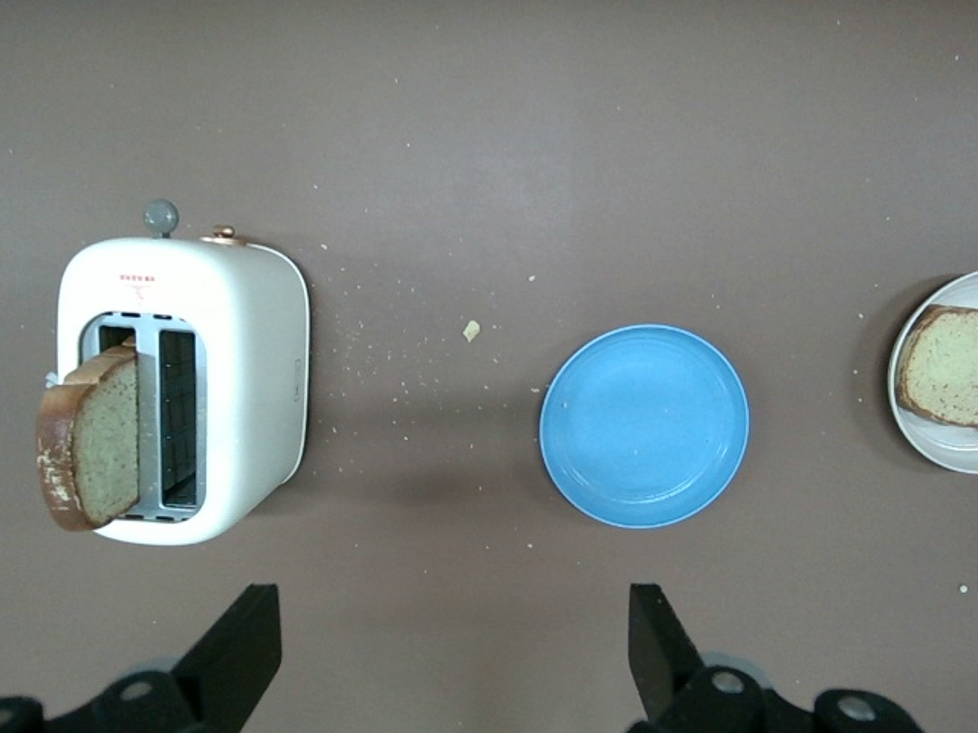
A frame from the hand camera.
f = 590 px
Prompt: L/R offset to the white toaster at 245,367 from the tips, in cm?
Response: The horizontal offset in the image from the tool tip to the white toaster at 245,367 is 16.8 centimeters to the left.

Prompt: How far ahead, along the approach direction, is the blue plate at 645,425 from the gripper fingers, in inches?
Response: The gripper's remaining advance to be level with the blue plate at 645,425 is 16.2 inches.

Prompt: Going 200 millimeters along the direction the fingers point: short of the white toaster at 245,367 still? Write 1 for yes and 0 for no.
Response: 1

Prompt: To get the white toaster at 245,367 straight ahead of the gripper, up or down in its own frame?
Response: In gripper coordinates, the vertical direction toward the white toaster at 245,367 is up.

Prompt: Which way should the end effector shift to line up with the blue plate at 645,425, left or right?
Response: Measured against the claw, the blue plate at 645,425 lies right.

